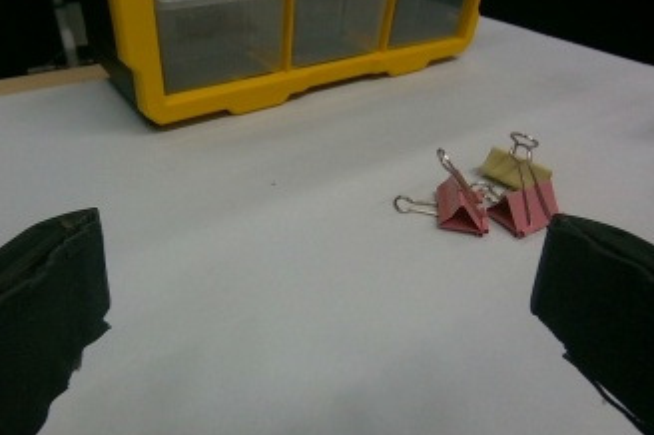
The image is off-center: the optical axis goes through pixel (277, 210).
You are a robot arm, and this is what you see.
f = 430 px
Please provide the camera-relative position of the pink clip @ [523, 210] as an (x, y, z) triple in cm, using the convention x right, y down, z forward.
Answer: (15.1, 0.0, 26.3)
